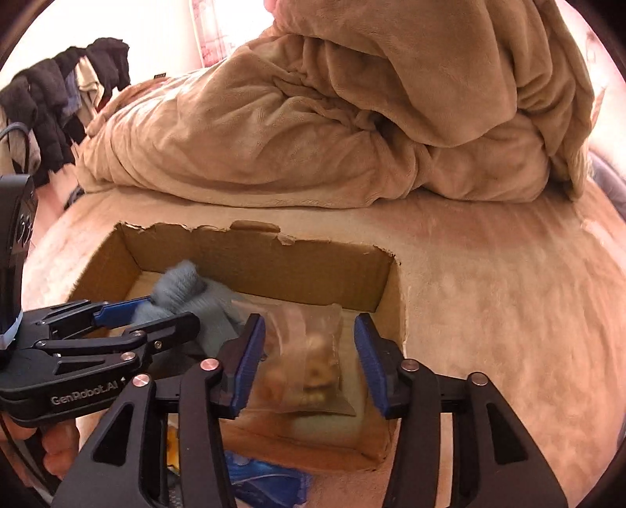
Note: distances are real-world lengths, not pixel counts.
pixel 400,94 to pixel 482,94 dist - 8.8 cm
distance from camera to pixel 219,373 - 7.1 cm
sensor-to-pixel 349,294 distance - 17.3 cm
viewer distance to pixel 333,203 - 28.1 cm
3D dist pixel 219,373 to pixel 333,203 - 24.1 cm
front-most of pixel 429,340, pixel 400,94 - pixel 429,340
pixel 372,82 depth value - 19.7 cm
